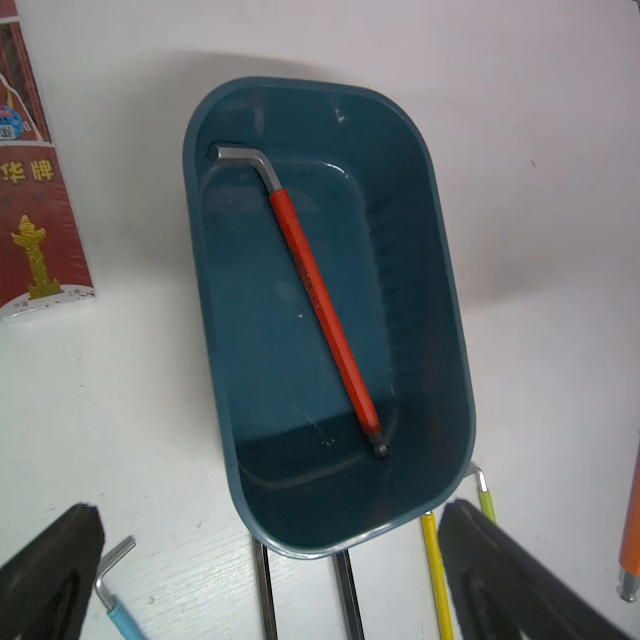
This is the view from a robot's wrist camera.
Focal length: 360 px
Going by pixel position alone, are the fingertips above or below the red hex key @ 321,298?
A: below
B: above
A
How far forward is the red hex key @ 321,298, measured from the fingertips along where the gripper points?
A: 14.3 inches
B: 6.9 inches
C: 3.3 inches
B
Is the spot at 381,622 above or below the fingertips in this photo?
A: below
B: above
A
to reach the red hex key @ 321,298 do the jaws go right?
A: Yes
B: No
A
